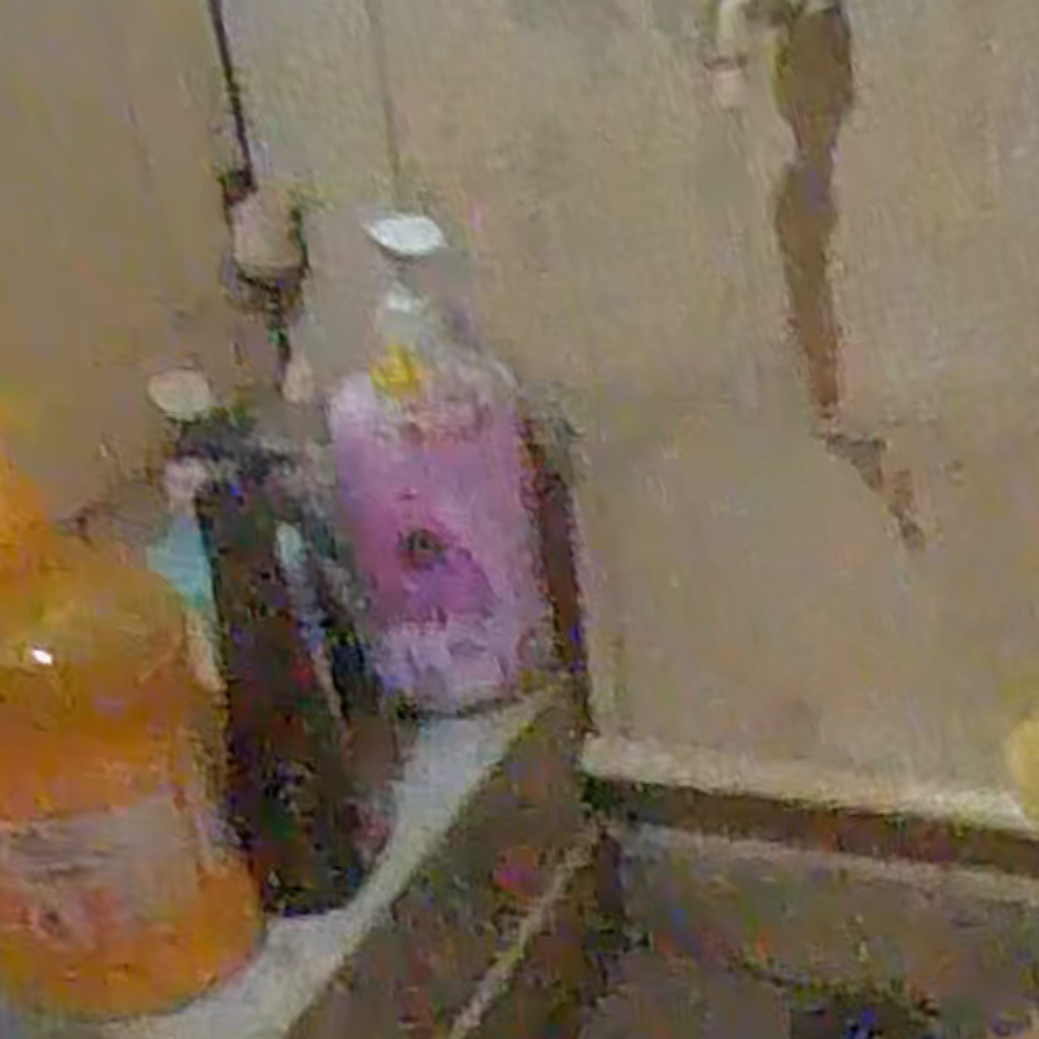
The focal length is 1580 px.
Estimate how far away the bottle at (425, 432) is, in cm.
82.5
